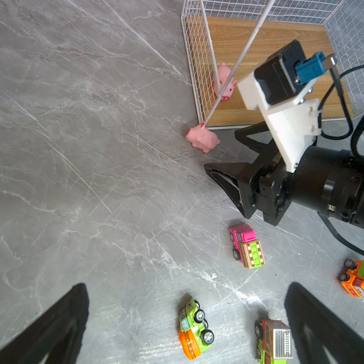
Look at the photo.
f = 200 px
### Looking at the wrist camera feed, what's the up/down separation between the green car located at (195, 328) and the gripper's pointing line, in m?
Looking through the wrist camera, the vertical separation between the gripper's forward line and the green car located at (195, 328) is 0.159 meters down.

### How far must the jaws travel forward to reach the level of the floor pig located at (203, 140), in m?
Along where the gripper points, the separation between its tips and the floor pig located at (203, 140) is 0.215 meters.

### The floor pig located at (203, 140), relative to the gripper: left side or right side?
The lateral correction needed for the floor pig located at (203, 140) is to the right.

